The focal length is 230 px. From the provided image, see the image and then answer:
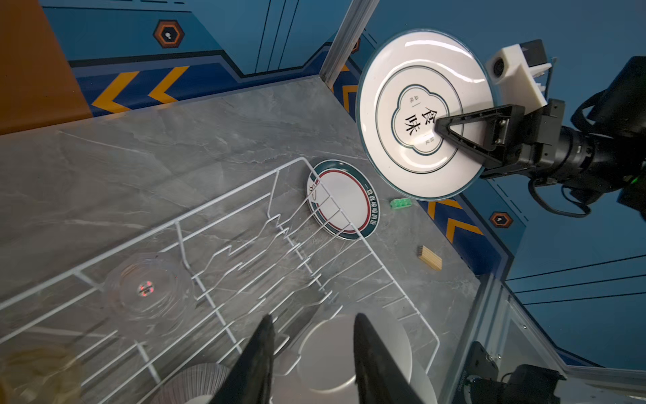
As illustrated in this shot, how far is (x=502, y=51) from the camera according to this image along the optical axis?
26.5 centimetres

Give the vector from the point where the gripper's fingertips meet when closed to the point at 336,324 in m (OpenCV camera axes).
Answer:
(0.031, 0.113, 0.220)

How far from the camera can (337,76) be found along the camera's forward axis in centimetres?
72.2

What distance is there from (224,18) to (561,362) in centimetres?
108.1

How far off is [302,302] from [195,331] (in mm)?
159

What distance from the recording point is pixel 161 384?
10.61 inches

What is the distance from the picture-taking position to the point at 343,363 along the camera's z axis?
263mm

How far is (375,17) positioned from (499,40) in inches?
11.27

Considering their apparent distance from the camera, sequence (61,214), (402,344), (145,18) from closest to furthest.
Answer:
(402,344), (61,214), (145,18)

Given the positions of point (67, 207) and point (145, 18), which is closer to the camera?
point (67, 207)

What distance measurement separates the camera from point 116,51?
0.34 meters

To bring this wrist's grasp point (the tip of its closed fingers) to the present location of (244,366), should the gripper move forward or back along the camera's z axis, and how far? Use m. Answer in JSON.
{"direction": "back", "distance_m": 0.029}

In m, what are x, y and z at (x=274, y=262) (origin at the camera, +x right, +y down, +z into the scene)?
(-0.071, 0.103, 0.389)

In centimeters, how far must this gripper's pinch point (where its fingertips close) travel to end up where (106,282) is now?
21.8

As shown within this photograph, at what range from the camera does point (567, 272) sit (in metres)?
0.52

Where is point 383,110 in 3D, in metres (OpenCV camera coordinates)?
(0.078, -0.094, 0.258)

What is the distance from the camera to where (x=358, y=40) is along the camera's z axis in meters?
0.63

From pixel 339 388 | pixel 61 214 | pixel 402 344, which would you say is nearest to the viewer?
pixel 339 388

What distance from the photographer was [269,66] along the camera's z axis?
0.56 meters

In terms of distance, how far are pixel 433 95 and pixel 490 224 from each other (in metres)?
0.48

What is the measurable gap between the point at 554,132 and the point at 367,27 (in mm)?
535

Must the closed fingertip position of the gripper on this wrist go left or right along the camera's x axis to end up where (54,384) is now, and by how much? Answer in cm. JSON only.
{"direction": "left", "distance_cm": 22.8}

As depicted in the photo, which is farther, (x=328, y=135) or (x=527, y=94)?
(x=328, y=135)

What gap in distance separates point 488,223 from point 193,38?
76.2cm

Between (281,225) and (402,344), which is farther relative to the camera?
(281,225)

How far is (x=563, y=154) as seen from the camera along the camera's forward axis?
24.3 centimetres

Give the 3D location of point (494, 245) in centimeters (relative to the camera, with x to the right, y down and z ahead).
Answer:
(47.5, 11.7, 60.0)
